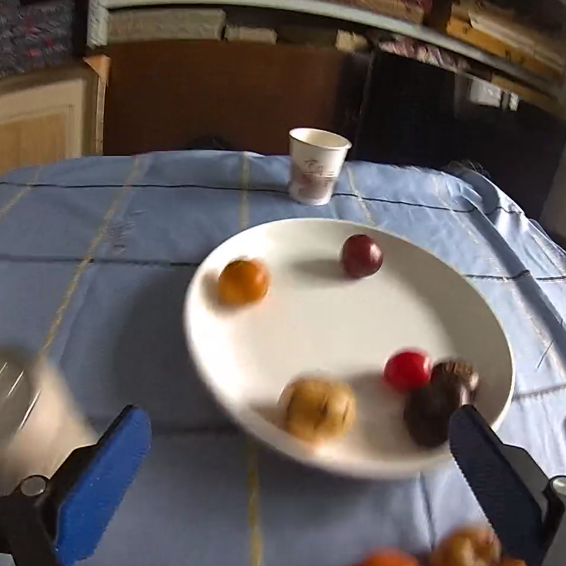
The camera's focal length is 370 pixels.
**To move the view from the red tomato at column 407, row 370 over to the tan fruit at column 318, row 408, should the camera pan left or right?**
left

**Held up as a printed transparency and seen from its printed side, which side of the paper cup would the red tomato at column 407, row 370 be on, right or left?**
right

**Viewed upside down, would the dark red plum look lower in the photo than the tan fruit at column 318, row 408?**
yes

